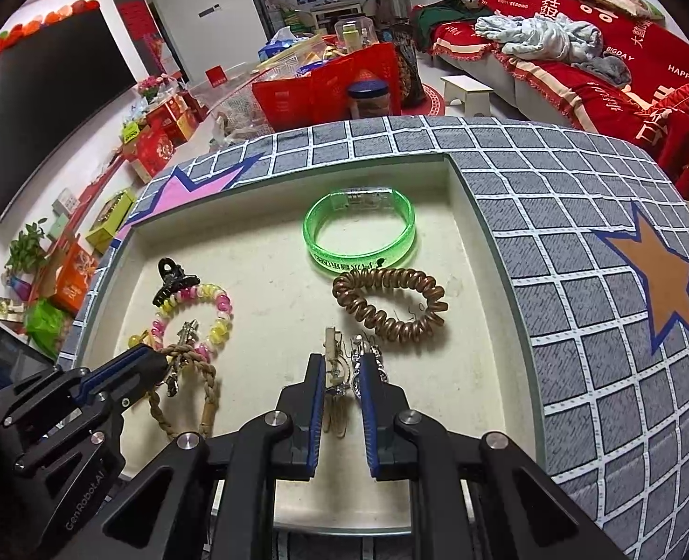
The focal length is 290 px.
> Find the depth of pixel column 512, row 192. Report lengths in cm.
~19.5 cm
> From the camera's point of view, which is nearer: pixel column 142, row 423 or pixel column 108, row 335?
pixel column 142, row 423
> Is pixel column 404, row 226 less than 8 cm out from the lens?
no
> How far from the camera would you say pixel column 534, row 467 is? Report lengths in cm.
~5.0 cm
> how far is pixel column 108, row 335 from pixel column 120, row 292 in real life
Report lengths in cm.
~4.2 cm
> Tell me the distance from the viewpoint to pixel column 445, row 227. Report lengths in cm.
~18.4 cm
